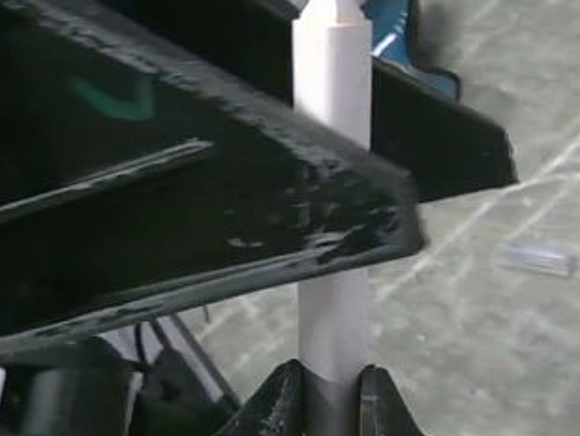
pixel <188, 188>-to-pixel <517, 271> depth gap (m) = 0.273
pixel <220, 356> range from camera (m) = 0.550
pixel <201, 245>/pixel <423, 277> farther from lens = pixel <423, 277>
